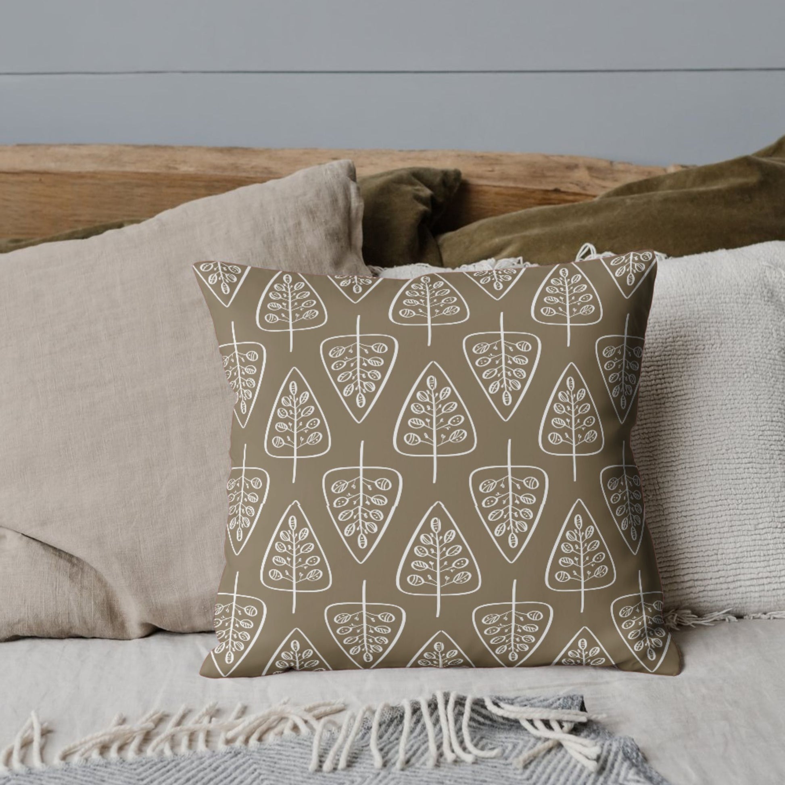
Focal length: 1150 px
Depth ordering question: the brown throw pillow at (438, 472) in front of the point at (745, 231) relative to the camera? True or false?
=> True
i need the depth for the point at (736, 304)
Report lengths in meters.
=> Approximately 1.320 meters
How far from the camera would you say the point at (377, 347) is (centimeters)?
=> Approximately 117.0 centimeters
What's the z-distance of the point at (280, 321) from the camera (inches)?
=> Approximately 46.5 inches
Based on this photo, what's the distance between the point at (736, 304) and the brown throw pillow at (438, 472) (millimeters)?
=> Approximately 431 millimeters
